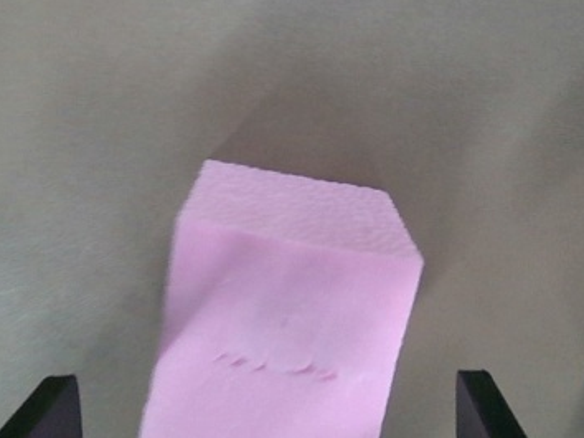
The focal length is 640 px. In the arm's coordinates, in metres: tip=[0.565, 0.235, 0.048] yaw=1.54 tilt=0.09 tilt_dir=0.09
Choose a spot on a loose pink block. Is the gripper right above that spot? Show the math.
Loose pink block: at (279, 341)
Where the gripper would land: (268, 384)
Error right in the picture ≈ 0.004 m
Error up in the picture ≈ 0.015 m
Picture right, in the arm's axes = (cos(yaw), sin(yaw)) = (cos(1.54), sin(1.54)) = (0.031, 1.000)
Picture up, in the arm's axes = (-sin(yaw), cos(yaw)) = (-1.000, 0.031)
Move = error right × picture right + error up × picture up = 0.004 × (0.031, 1.000) + 0.015 × (-1.000, 0.031) = (-0.015, 0.004) m
Goal = tip + move = (0.565, 0.235) + (-0.015, 0.004) = (0.550, 0.239) m
Length of the move = √((-0.015)² + 0.004²) = 0.016 m
Lined up (within 0.02 m)? 0.016 < 0.02, so yes
